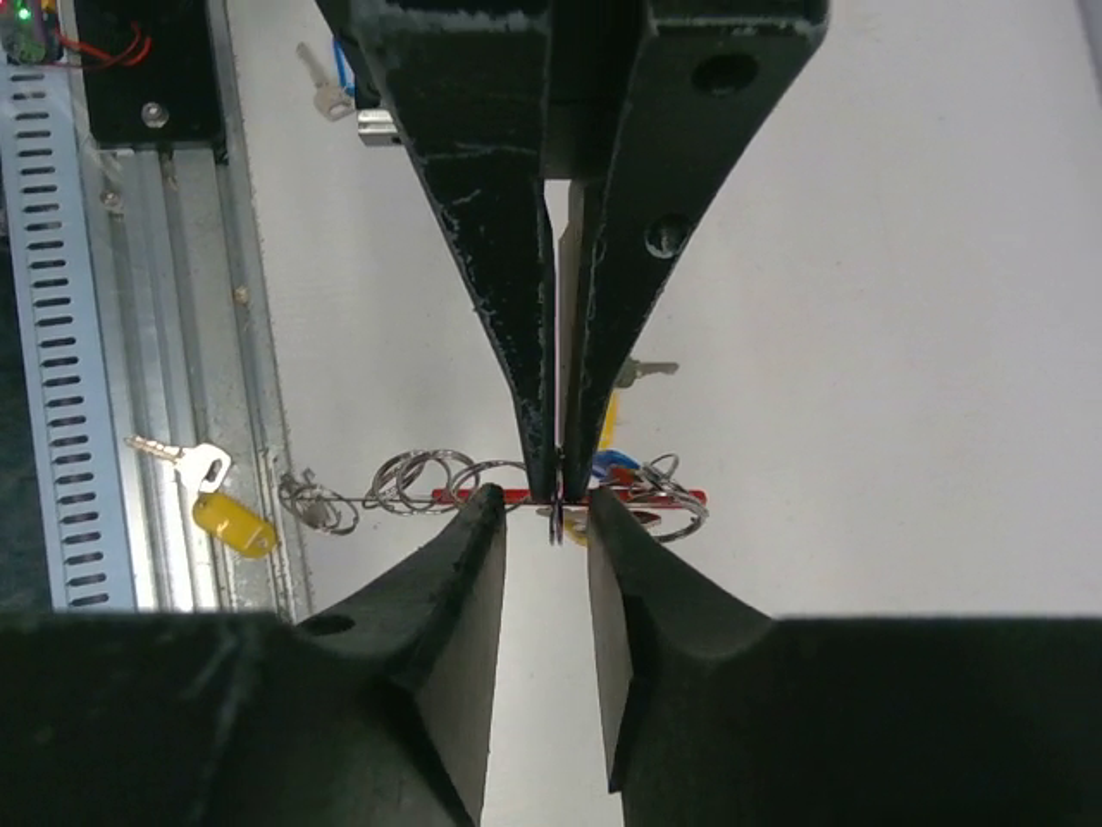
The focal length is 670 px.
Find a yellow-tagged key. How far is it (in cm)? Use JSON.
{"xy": [219, 516], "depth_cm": 37.3}
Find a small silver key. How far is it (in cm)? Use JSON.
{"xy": [200, 466], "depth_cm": 37.5}
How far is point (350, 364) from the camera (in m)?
0.401
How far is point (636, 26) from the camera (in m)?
0.077
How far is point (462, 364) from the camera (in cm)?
41.7
